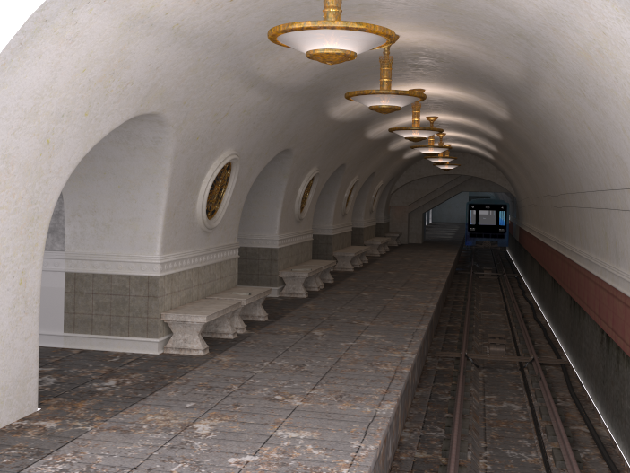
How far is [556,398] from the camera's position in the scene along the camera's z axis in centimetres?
1210

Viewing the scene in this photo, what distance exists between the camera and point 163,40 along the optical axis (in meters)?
7.16

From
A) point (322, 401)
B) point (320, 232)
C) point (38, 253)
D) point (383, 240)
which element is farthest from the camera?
point (383, 240)

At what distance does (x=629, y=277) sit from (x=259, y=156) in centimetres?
612

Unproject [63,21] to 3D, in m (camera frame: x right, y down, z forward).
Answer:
(-1.84, -1.57, 5.74)

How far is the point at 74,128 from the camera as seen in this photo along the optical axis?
702cm

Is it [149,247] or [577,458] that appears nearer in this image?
[577,458]

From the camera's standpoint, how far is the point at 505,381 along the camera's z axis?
555 inches

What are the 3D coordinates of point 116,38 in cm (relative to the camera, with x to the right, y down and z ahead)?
(-164, -164, 651)

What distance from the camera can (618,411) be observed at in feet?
33.4

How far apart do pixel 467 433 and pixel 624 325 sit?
246 cm

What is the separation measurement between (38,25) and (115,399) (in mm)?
3768

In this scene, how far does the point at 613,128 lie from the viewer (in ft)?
25.1

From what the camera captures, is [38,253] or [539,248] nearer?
[38,253]

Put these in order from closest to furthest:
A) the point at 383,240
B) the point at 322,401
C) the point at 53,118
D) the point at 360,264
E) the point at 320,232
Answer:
the point at 53,118 < the point at 322,401 < the point at 320,232 < the point at 360,264 < the point at 383,240

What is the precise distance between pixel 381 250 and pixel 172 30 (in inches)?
872

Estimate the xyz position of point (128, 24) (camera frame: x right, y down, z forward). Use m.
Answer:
(-1.53, -1.74, 6.46)

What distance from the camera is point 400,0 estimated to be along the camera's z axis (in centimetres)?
790

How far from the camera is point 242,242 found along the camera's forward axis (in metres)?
15.9

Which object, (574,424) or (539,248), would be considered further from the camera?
(539,248)

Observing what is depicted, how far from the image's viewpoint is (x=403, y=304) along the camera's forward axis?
1518 cm

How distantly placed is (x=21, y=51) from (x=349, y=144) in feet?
43.6

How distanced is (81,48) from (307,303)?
30.5 ft
